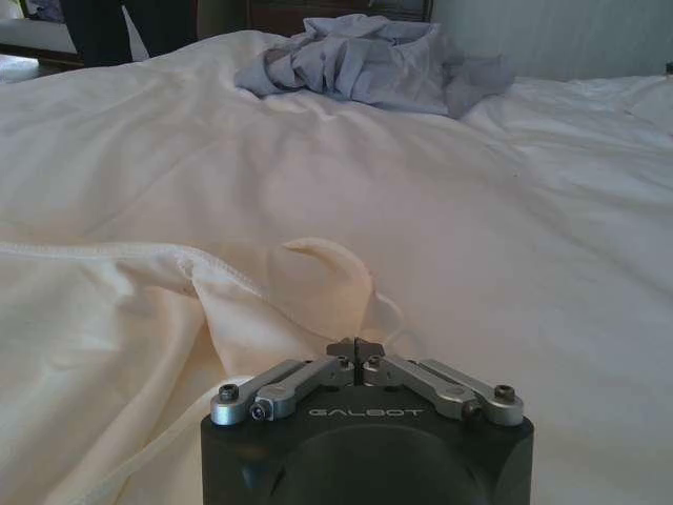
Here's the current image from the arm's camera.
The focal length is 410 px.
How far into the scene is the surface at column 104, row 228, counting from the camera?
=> About 316mm.
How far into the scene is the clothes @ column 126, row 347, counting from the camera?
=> About 195mm.
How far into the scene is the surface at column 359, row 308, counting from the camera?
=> About 246mm.
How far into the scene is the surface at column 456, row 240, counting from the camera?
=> About 336mm.
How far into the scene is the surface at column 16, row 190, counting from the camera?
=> About 350mm.
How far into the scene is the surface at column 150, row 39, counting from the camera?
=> About 1149mm.
